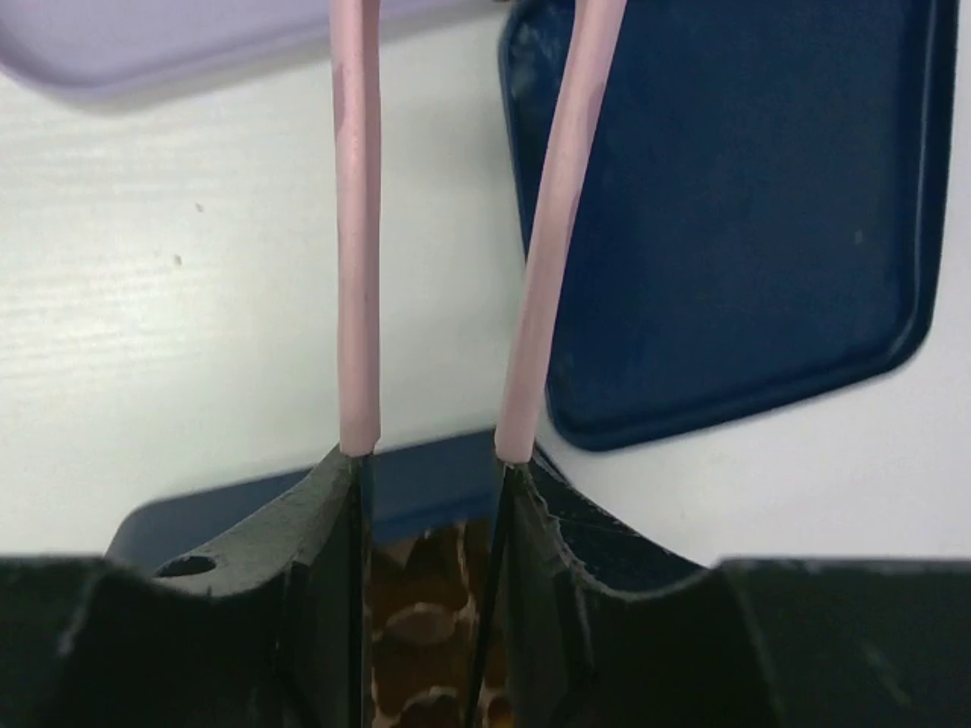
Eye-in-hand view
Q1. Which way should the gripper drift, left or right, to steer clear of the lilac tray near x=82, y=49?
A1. right

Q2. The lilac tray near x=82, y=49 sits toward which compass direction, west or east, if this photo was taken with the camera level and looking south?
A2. east

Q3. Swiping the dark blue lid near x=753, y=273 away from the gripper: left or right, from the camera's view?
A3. right

